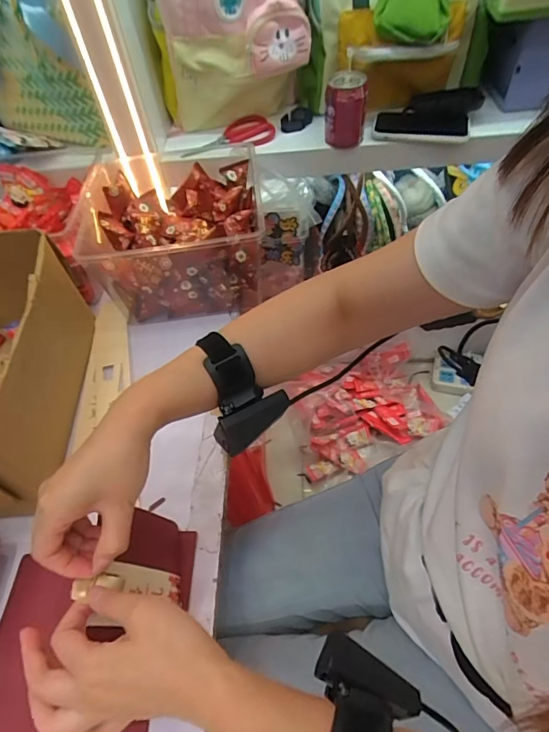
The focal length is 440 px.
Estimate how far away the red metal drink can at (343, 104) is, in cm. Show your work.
Opposite edges: (347, 69), (344, 149)
Real span ≈ 12.6 cm
Span in the image = √((347 - 344)² + (149 - 69)²) = 80 px
Distance = focal length × real span / span in the image = 440 × 12.6 / 80 = 69.3 cm
